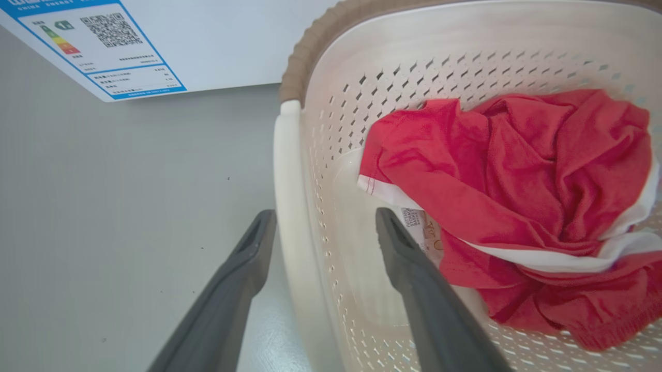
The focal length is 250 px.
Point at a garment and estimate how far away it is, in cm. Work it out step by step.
Location: (529, 171)
Edge pixels: (505, 96), (515, 326)
Size in pixels = √((515 − 505)² + (326 − 96)²) = 230 px
Actual size ≈ 19.0 cm
Distance = focal length × actual size ÷ size in pixels = 250 × 19.0 ÷ 230 = 20.7 cm
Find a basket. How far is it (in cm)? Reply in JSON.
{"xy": [391, 53], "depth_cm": 16.5}
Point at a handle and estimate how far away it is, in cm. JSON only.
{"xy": [200, 349], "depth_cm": 5.7}
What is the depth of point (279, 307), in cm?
23.2
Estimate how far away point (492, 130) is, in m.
0.214
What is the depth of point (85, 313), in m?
0.220
